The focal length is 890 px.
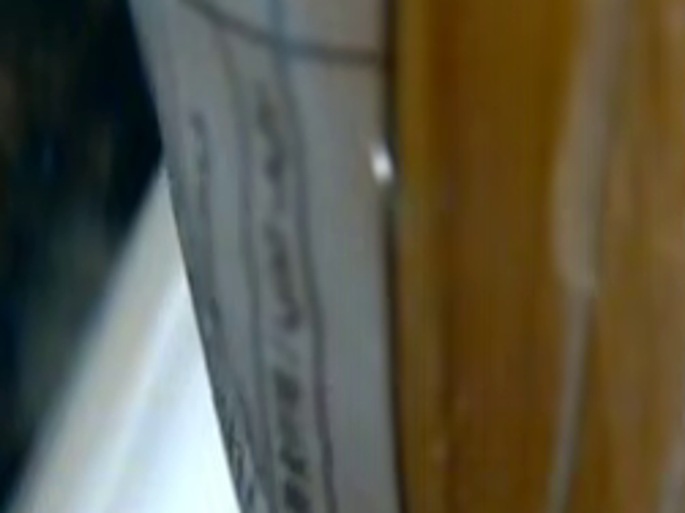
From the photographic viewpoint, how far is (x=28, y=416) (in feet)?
1.558

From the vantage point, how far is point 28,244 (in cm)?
48.1

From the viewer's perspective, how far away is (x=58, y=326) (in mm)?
473

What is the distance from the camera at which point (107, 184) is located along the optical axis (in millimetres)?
472

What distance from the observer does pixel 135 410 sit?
0.447 m

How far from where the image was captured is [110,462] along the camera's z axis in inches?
17.71

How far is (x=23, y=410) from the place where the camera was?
47.7 centimetres

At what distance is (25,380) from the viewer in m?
0.478
